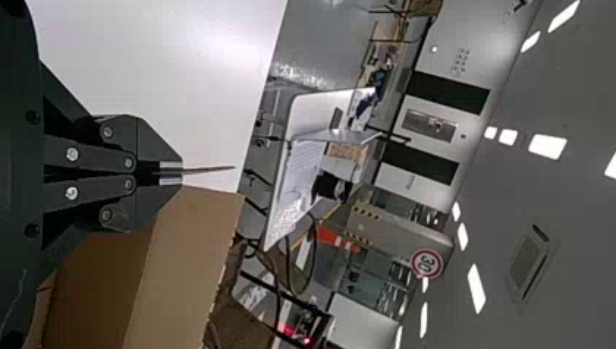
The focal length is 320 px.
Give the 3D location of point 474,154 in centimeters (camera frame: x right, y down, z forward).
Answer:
(488.7, -58.3, 925.3)

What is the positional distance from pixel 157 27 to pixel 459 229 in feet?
27.519

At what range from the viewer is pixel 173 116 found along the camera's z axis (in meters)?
0.399

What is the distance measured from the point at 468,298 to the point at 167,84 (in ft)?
19.609

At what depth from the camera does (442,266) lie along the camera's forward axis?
465.4cm

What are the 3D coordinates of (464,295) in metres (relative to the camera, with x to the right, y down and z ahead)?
(2.700, 2.097, 5.446)

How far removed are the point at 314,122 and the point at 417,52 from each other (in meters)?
9.441

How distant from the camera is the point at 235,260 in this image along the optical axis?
171.9cm

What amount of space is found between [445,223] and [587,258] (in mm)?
7367

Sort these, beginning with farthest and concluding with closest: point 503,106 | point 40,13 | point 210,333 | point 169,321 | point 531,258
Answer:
point 503,106 → point 531,258 → point 210,333 → point 169,321 → point 40,13

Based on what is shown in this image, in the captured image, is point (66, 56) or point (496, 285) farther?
point (496, 285)

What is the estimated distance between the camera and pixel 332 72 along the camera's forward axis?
11.046 ft

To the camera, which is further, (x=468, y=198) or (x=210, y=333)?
(x=468, y=198)

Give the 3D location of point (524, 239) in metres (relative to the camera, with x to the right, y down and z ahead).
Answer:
(2.714, 0.821, 3.938)

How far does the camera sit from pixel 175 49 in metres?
0.365

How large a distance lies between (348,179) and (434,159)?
29.649 ft

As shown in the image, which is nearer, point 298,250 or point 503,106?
point 298,250

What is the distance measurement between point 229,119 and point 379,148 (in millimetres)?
9939

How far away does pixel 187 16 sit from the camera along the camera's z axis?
1.194ft

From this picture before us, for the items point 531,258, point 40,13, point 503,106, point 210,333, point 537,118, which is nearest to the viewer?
point 40,13

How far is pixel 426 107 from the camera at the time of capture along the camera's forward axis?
9.545m

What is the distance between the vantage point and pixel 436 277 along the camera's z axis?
8.083 metres

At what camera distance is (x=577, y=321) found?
8.277ft
